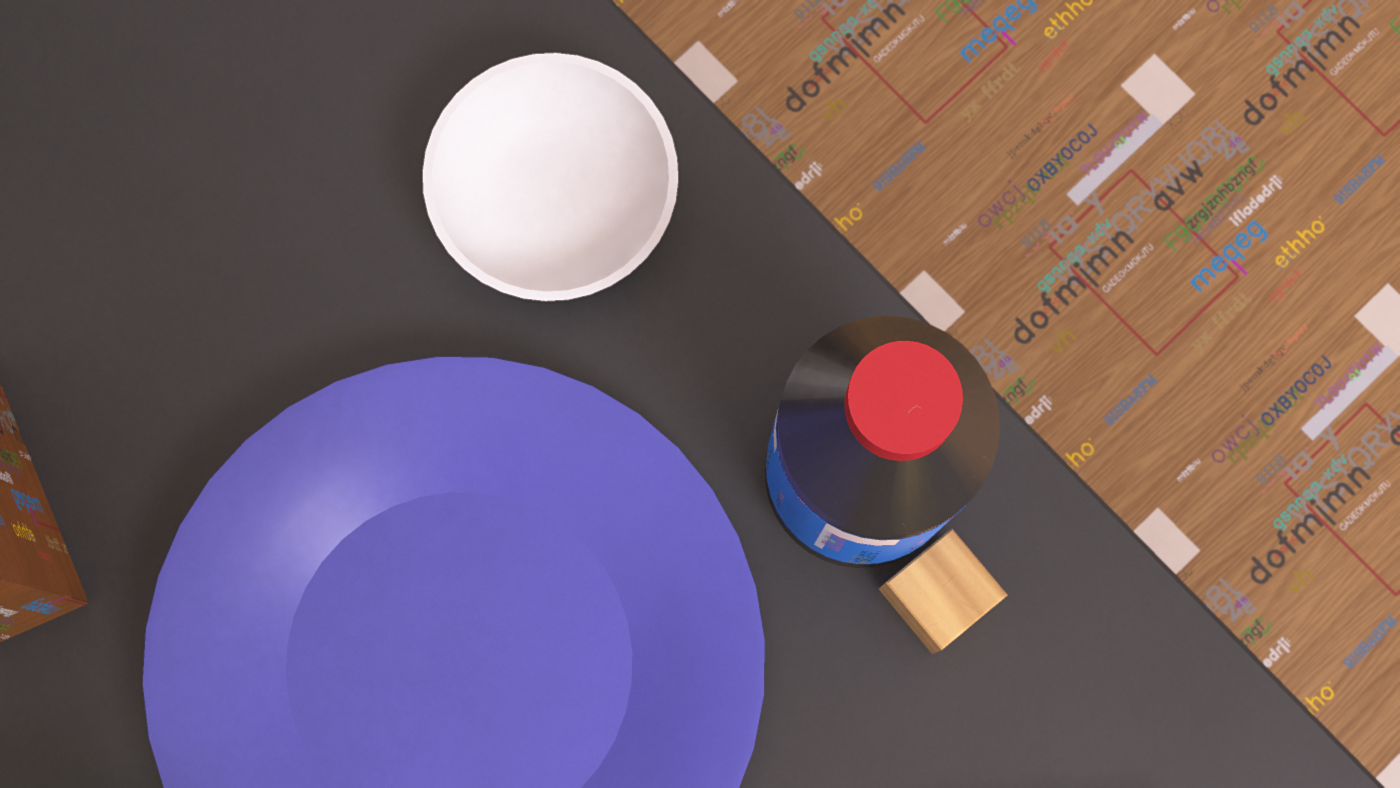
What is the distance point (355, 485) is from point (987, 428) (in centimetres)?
21.8

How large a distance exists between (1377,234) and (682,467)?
1.068 metres

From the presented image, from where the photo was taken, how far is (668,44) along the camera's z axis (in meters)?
1.653

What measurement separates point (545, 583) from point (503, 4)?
0.198m

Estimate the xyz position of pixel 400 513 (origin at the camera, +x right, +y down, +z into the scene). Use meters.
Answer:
(-0.098, 0.039, 0.716)

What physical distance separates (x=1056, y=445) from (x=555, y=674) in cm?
94.9

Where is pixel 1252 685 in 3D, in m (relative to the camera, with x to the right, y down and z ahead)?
(0.179, 0.095, 0.713)

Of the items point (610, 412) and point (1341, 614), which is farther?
point (1341, 614)

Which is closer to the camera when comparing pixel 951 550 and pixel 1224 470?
pixel 951 550

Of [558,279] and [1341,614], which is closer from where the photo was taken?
[558,279]

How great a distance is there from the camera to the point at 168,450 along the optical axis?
0.723 meters

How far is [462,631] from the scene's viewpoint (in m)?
0.710

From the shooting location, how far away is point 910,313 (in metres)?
0.733

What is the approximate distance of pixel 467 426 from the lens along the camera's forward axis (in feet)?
2.339

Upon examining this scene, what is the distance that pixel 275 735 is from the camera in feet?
2.302

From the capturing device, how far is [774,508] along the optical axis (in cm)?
71.2

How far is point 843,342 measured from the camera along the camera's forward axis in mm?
613
